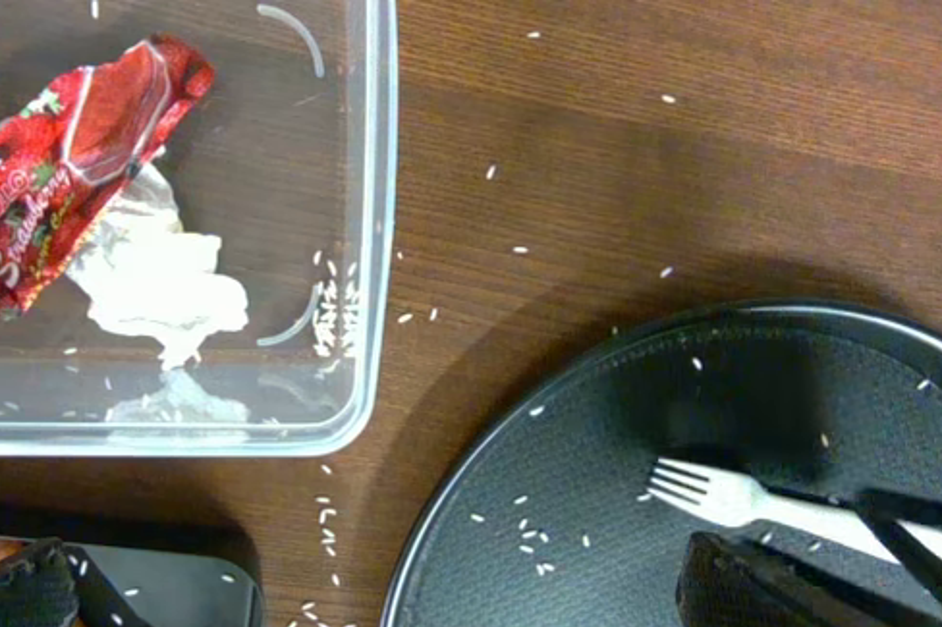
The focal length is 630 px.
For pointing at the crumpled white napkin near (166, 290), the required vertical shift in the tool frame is down.
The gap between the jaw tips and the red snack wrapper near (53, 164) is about 21.8 cm.
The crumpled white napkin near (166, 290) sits 19.6 cm from the gripper's fingertips.
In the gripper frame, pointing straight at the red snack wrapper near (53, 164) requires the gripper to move up.
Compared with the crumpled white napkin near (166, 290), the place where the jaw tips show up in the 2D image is lower.
